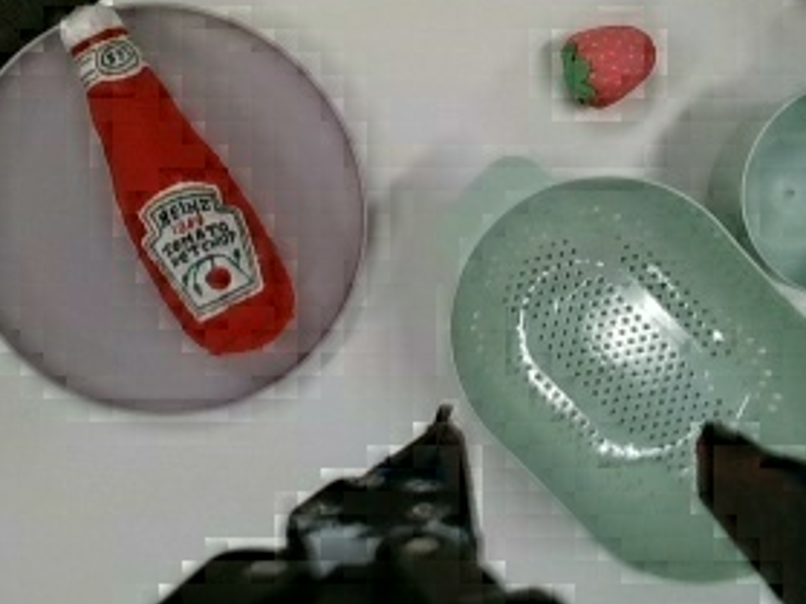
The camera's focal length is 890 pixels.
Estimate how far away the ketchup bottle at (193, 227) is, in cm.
52.3
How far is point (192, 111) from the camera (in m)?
0.555
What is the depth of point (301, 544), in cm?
11.5
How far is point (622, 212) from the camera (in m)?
0.518
